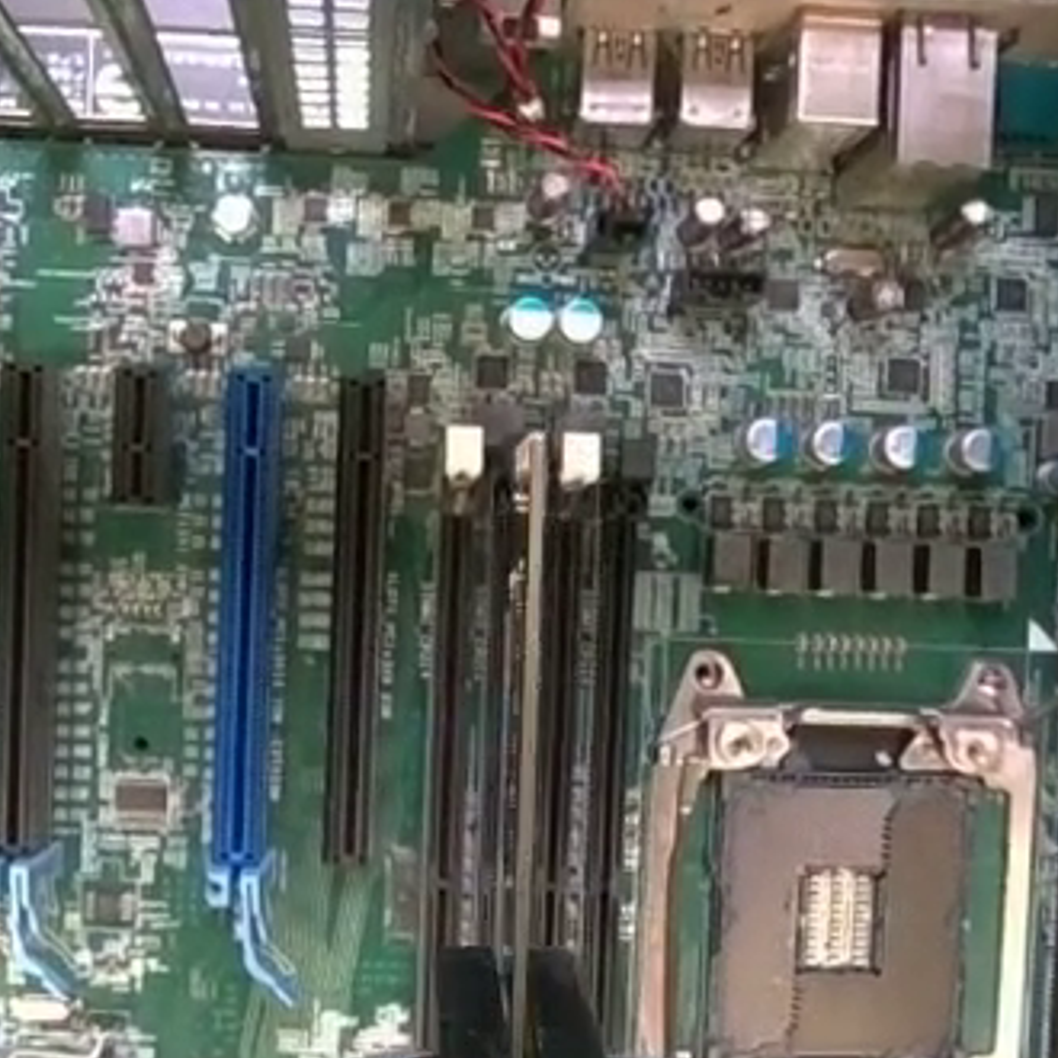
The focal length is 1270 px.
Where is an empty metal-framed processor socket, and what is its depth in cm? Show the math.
Position in the image: (835, 905)
Opposite edges: (642, 858), (1032, 877)
Apparent size = √((1032 - 642)² + (877 - 858)²) = 390 px
True size ≈ 7.8 cm
Distance = focal length · true size / apparent size = 1270 · 7.8 / 390 = 25.4 cm
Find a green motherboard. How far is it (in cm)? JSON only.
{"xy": [123, 713], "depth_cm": 23.9}
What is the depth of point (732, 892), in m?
0.24
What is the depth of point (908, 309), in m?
0.24
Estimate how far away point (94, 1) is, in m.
0.18
